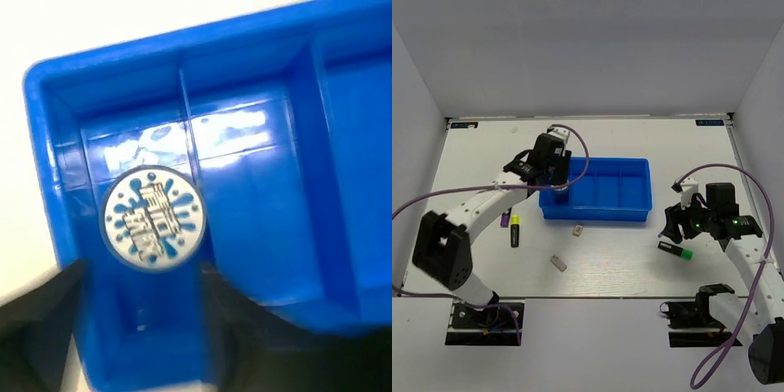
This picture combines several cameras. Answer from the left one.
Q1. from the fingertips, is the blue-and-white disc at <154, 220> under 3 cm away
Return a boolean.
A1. false

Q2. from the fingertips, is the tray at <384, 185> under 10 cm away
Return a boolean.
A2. false

